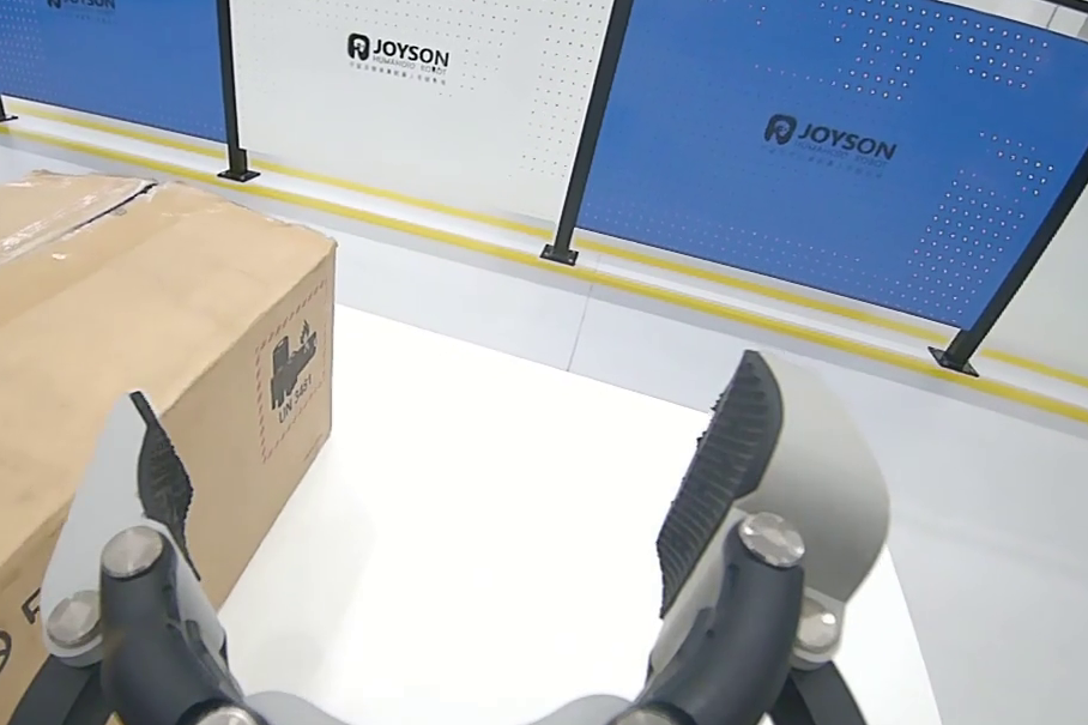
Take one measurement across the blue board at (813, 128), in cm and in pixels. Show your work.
Physical span ~ 141.3 cm
Endpoints: (616, 76), (1057, 192)
Span in pixels = sqrt((1057 - 616)**2 + (192 - 76)**2) = 456 px
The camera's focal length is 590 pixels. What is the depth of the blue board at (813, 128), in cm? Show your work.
Depth = focal length * physical span / span in pixels = 590 * 141.3 / 456 = 182.8 cm
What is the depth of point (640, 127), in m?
2.000
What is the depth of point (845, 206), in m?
1.903
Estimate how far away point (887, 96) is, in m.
1.704
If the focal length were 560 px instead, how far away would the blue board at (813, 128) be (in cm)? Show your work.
Depth = focal length * physical span / span in pixels = 560 * 141.3 / 456 = 173.5 cm
